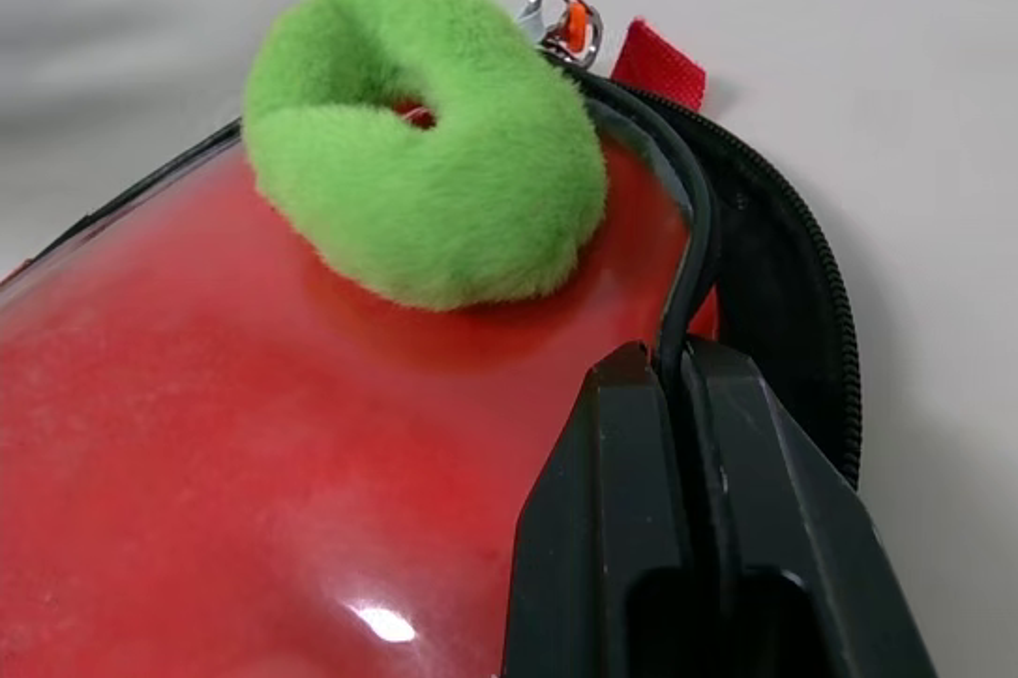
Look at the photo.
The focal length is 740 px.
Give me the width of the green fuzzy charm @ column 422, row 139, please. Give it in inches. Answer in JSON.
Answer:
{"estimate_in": 1.8}
